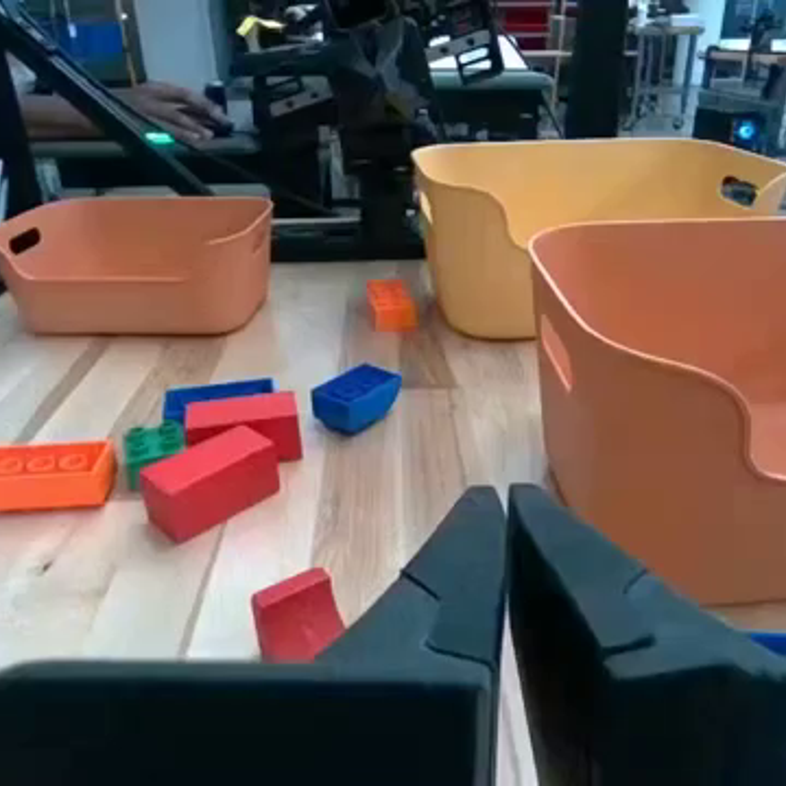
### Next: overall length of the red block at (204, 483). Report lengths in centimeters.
6.6 cm.

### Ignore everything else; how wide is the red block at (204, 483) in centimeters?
3.9 cm.

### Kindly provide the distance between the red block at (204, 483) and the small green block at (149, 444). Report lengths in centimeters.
6.2 cm.

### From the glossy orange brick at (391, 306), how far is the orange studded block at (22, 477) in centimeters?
29.4 cm.

